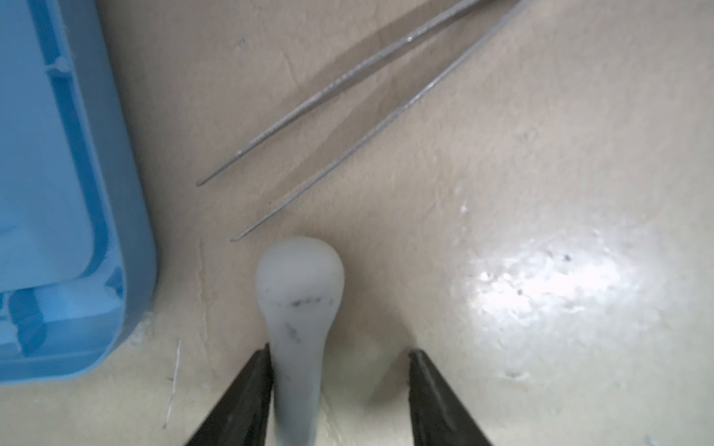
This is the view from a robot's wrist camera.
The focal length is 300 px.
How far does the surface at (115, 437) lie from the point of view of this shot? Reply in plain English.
Maybe 0.126 m.
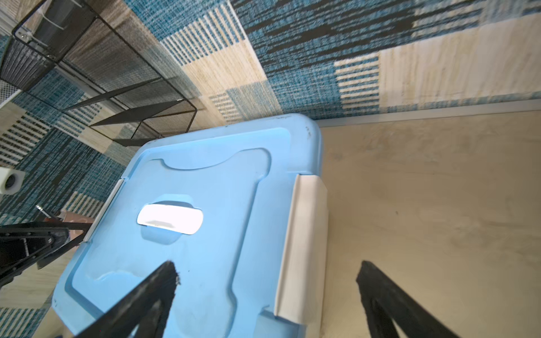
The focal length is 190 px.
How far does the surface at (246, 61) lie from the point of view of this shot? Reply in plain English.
Maybe 0.398 m.
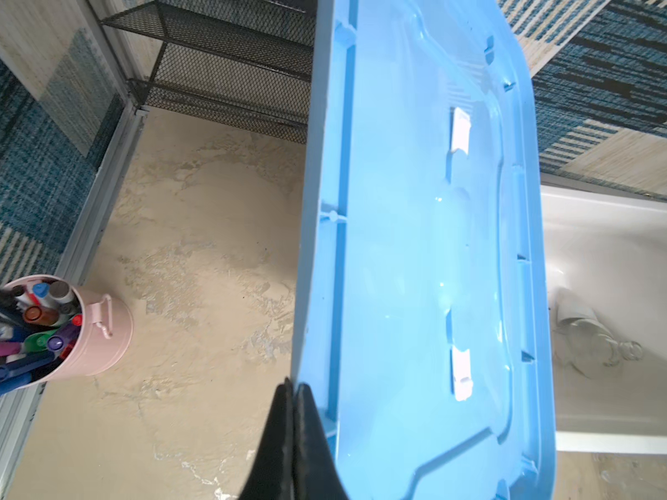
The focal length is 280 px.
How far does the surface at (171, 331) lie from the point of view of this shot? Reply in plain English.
Maybe 0.349 m.
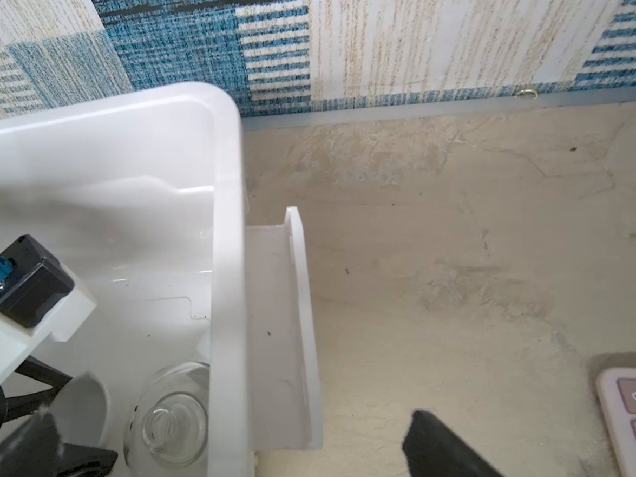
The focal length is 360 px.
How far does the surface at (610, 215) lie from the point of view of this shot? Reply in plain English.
Maybe 0.349 m.
